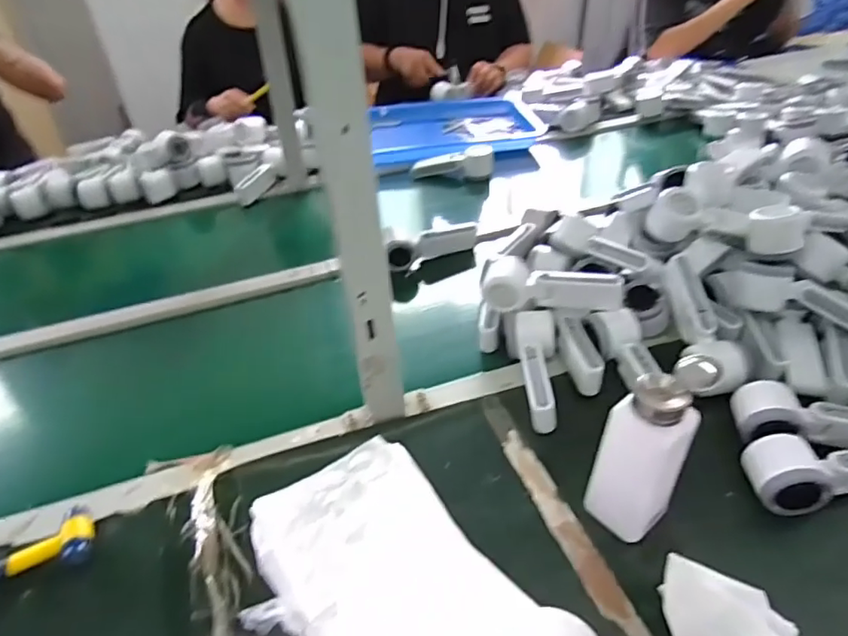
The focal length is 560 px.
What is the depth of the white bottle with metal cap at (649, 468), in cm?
47.4
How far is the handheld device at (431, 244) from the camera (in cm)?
89.5
